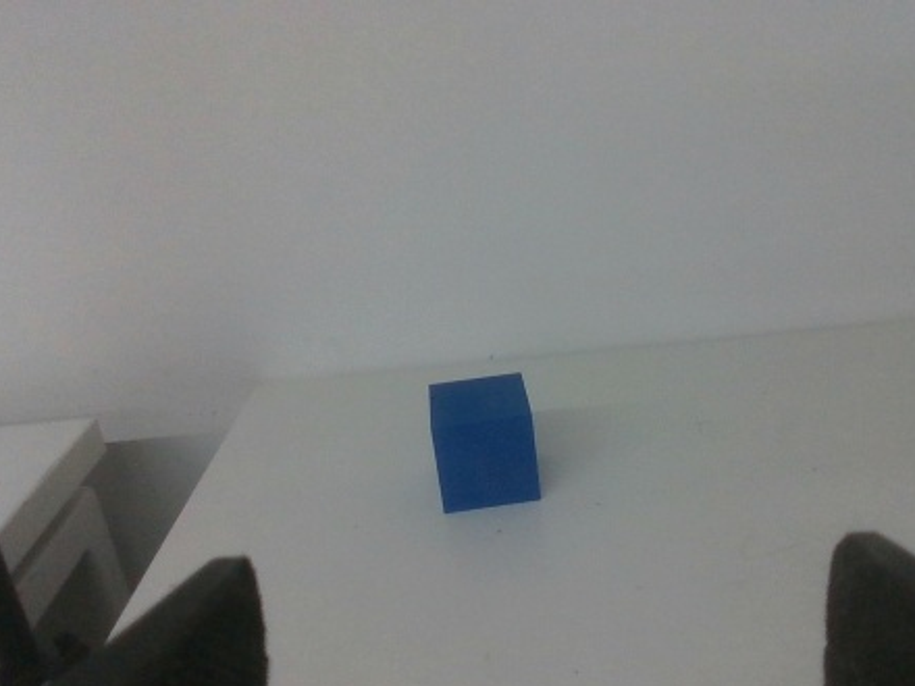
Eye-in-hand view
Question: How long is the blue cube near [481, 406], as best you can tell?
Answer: About 70 millimetres

